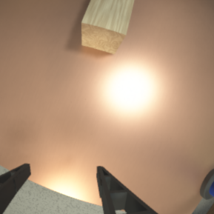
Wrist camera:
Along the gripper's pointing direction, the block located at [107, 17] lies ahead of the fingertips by 0.02 metres.
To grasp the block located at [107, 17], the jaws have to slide right.
